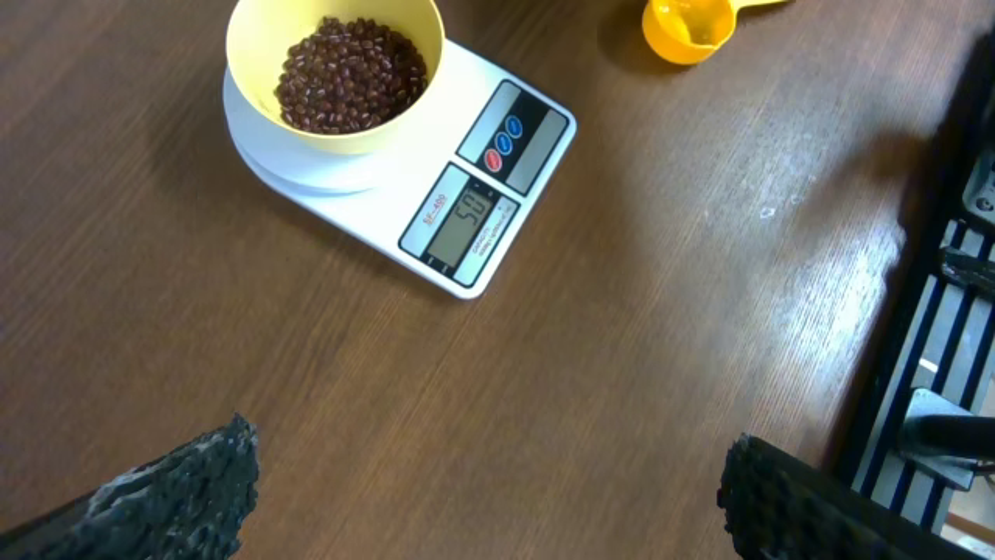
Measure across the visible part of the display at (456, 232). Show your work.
Real span ≈ 5.1 cm
Opposite edges: (440, 259), (481, 194)
Span in the image = √((481 − 440)² + (259 − 194)²) = 77 px
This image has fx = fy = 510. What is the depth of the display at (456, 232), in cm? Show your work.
Depth = focal length × real span ÷ span in the image = 510 × 5.1 ÷ 77 = 33.8 cm
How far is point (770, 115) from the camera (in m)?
0.38
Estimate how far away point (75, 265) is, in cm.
32.8
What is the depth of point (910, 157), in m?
0.38
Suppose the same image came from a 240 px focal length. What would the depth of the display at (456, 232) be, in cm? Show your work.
Depth = focal length × real span ÷ span in the image = 240 × 5.1 ÷ 77 = 15.9 cm
